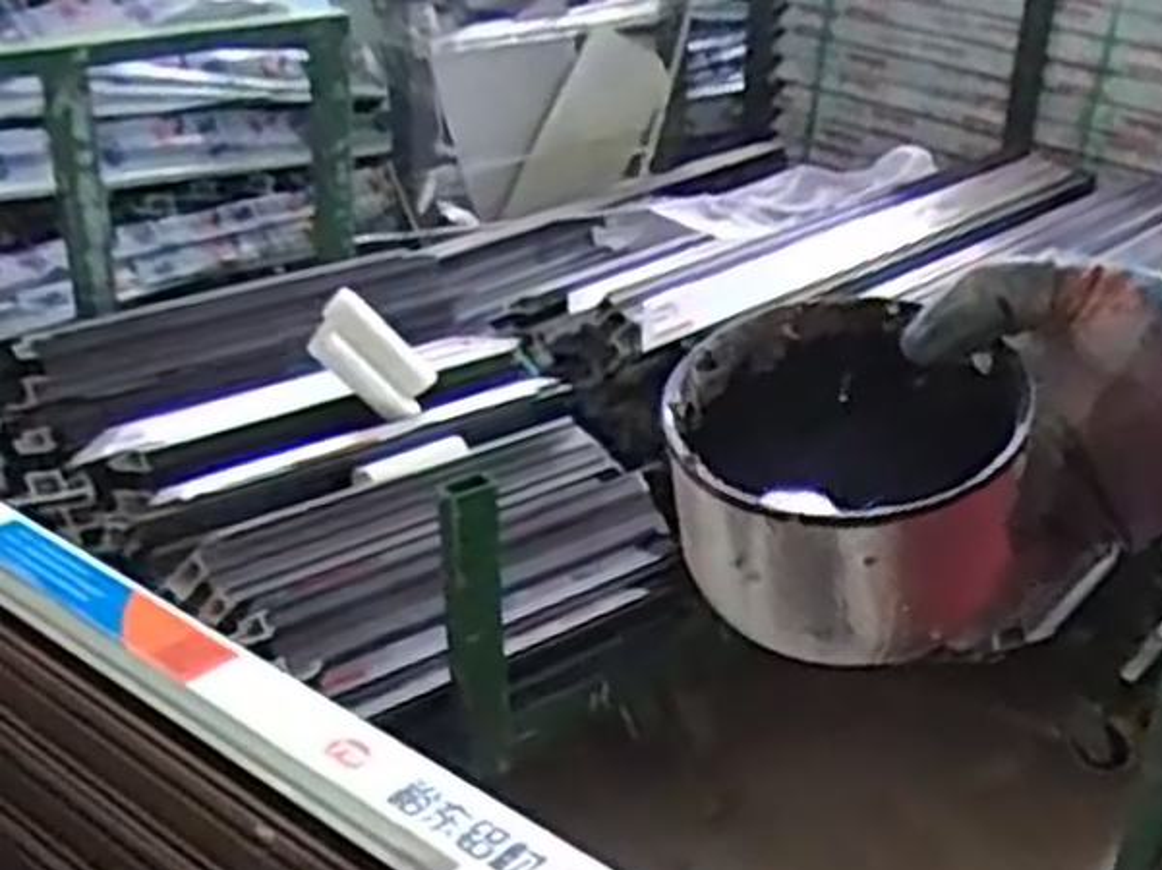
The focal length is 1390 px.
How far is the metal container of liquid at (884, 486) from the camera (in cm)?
40.2
